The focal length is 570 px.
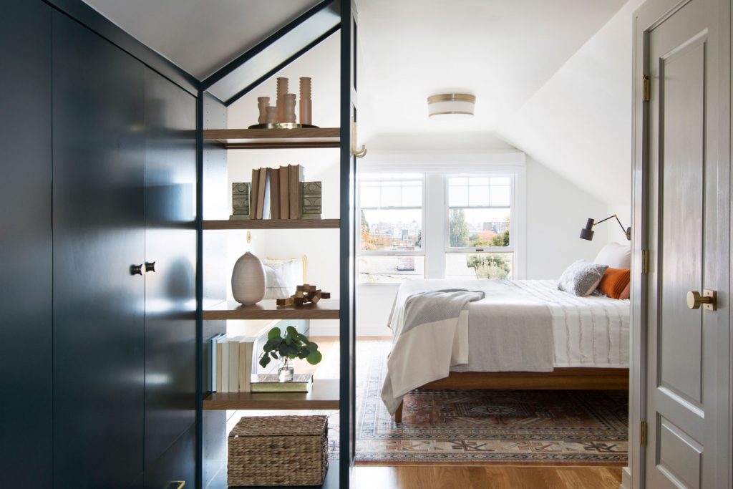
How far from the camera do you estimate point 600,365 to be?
3646 millimetres

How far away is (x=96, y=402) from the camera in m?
1.68

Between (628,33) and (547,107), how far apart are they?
1.80 meters

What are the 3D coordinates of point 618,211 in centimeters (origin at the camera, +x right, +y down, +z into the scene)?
(281, -37, 631)

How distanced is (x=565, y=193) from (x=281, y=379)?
16.6 ft

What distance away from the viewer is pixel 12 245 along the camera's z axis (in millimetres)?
1292

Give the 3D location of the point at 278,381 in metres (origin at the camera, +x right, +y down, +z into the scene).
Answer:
(-0.41, 0.64, 2.65)

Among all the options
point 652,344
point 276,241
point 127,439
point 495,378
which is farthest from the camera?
point 276,241

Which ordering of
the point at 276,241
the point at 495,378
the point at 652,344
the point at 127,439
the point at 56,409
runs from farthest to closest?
the point at 276,241, the point at 495,378, the point at 652,344, the point at 127,439, the point at 56,409

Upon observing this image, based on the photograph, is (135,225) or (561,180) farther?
(561,180)

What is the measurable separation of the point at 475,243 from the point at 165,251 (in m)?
5.15

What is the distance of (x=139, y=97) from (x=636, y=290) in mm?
2161

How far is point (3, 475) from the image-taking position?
4.12 ft

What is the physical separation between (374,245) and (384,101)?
2331 millimetres

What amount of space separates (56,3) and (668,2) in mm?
2129

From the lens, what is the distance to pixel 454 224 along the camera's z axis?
6918 millimetres

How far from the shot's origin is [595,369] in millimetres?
3676

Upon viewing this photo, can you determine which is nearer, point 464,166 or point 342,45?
point 342,45

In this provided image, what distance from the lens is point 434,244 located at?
689 cm

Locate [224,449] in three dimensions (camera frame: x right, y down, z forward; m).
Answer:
(-0.74, 1.06, 2.93)

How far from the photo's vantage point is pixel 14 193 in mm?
1295

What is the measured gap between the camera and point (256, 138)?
2.59m

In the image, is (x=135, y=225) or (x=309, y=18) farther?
(x=309, y=18)
